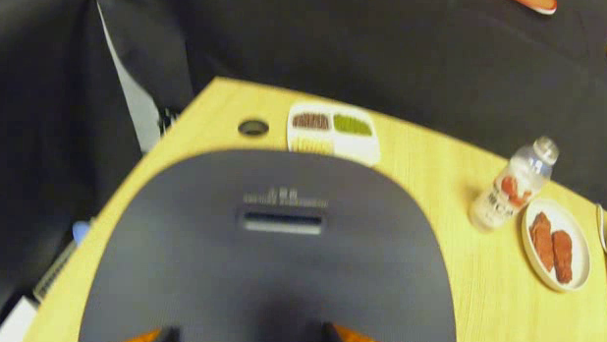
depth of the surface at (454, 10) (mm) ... 428
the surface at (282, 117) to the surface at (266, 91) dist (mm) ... 113
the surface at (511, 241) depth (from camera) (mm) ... 452
